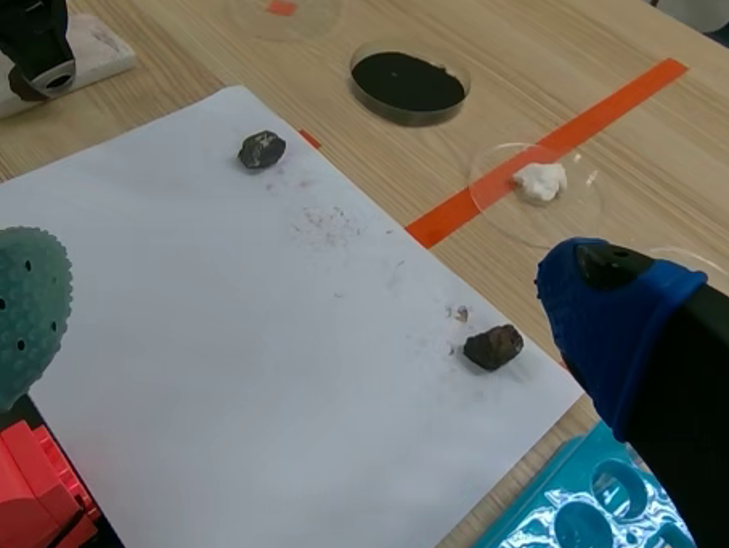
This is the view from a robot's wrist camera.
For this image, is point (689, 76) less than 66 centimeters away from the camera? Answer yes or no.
Yes.
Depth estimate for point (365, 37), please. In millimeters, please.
472 millimeters.
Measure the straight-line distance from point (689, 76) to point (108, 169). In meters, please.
0.445 meters.
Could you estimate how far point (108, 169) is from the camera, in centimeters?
36.6 centimeters.
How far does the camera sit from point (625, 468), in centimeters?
27.4 centimeters.
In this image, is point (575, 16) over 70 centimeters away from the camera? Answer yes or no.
No.
